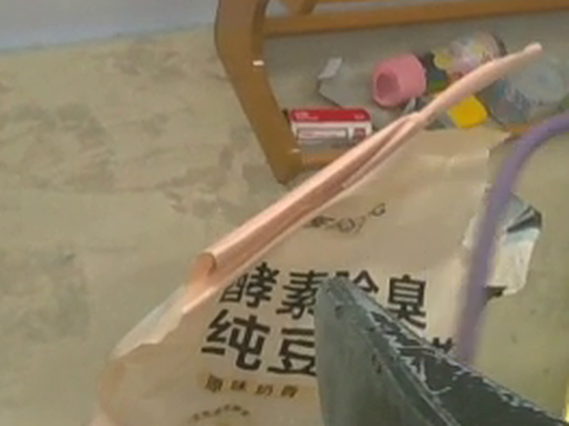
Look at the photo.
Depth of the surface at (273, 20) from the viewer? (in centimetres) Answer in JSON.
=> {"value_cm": 78.2}
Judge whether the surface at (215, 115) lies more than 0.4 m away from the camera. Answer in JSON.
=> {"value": true}
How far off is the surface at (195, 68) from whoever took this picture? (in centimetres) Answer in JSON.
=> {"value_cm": 75.5}
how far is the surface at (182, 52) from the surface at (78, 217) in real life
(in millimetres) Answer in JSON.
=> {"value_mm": 215}
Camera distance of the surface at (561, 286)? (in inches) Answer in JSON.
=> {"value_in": 26.6}
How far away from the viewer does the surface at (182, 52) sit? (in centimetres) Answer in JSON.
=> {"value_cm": 76.5}
